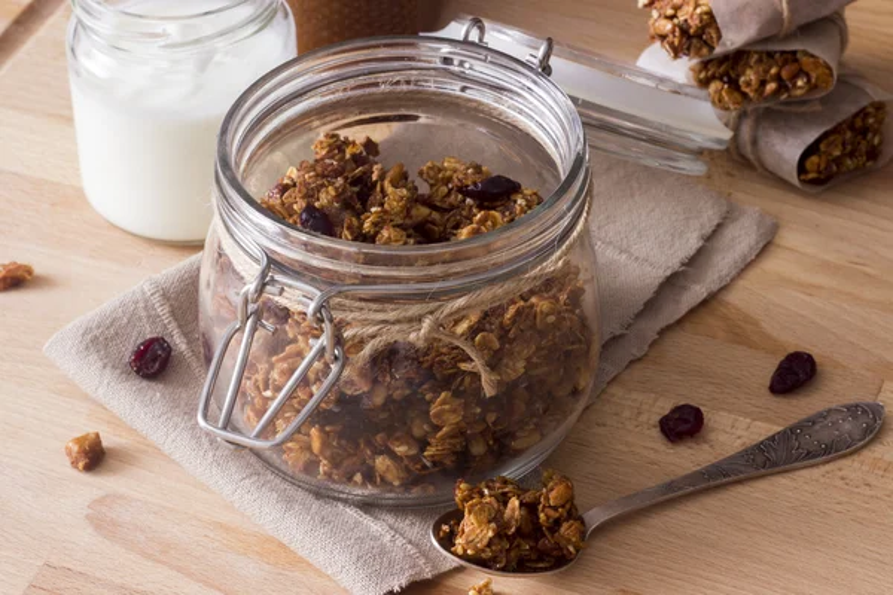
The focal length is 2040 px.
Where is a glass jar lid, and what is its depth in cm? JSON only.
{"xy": [613, 100], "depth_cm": 69.4}
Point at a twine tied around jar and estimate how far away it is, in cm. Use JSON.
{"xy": [415, 314], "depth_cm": 53.5}
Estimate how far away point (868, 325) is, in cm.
64.3
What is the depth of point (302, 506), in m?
0.577
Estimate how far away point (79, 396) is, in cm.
61.3
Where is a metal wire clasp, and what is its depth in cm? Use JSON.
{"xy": [244, 350], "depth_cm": 53.4}
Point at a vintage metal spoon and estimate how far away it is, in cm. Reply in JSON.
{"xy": [731, 469], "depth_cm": 59.0}
